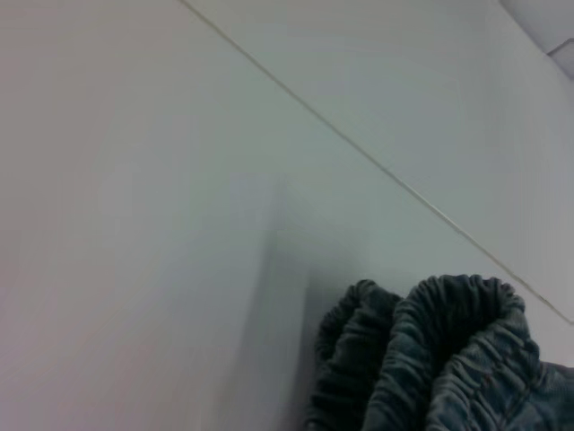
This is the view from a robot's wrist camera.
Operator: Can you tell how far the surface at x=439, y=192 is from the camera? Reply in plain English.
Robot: Maybe 37.8 cm.
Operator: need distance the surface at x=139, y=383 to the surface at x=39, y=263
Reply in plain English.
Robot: Just about 4.8 cm.
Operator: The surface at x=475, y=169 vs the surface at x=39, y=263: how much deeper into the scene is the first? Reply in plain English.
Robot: Close to 27.8 cm.
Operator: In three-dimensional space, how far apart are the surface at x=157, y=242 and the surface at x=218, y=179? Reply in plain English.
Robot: 4.8 cm
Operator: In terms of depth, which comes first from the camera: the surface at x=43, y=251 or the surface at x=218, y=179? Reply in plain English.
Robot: The surface at x=43, y=251 is nearer the lens.
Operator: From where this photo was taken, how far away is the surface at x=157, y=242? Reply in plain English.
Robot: 19.9 cm, roughly.
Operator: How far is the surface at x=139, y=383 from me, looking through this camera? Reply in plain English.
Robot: The surface at x=139, y=383 sits about 17.0 cm away.
